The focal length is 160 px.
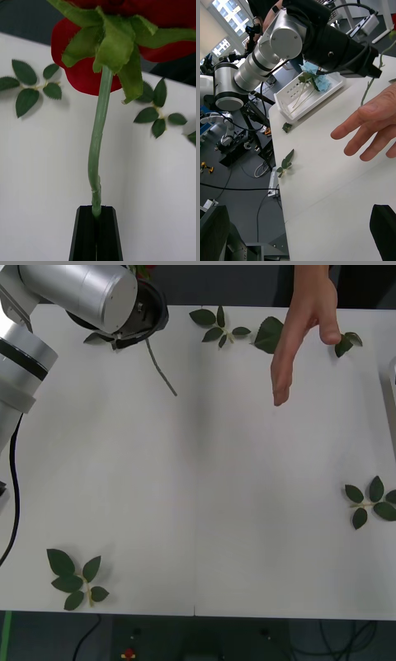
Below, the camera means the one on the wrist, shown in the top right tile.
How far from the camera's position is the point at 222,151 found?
2.74 m

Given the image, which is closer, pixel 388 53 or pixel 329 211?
pixel 329 211

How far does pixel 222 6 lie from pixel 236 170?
3.88 meters

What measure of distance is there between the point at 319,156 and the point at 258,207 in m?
1.37

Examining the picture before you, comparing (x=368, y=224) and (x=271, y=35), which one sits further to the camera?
(x=368, y=224)

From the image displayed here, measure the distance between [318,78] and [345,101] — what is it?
20.2 cm

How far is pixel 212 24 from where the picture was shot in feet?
12.43

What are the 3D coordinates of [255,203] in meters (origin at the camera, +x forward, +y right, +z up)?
(1.768, -0.450, -0.801)

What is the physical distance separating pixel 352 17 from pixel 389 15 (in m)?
1.60

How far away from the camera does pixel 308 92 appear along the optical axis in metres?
1.00

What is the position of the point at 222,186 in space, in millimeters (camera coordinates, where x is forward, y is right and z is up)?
(2426, -1128, -846)

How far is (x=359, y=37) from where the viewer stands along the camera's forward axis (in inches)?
14.73

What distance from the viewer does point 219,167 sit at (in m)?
2.89

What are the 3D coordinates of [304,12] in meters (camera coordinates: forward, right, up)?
(0.302, 0.016, 0.226)

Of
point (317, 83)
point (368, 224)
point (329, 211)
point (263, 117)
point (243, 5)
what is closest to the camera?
point (368, 224)

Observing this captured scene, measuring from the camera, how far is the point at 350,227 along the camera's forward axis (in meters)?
0.40

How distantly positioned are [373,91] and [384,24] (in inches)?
107.74

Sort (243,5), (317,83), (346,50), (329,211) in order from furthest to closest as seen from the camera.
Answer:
(243,5) > (317,83) > (329,211) > (346,50)

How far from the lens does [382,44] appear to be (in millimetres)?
2279

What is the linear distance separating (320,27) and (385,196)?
423mm

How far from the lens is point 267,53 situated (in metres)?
0.41

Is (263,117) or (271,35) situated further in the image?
(263,117)

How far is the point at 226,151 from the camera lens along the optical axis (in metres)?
2.68
